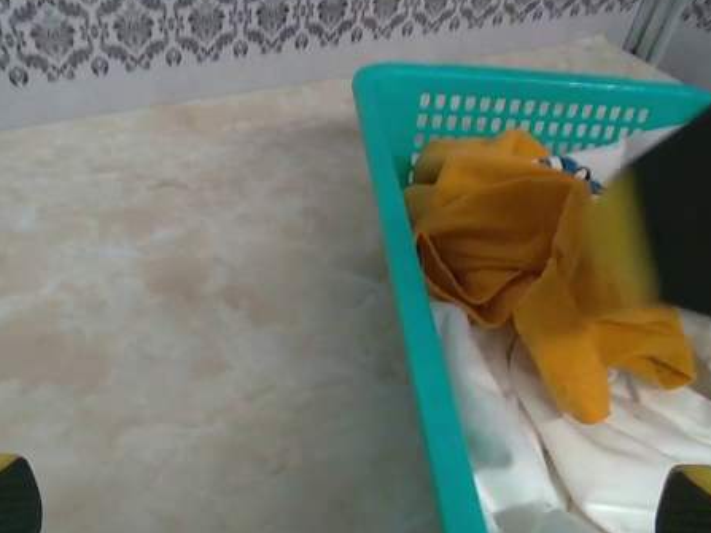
By how much, and which way, is the white cloth @ (624,465) off to the side of the gripper? (in cm) Just the number. Use signs: + is right. -> 11.9
Determine the axial distance between the fingertips and the white cloth @ (624,465). (in cm) Just the number. -> 13.3
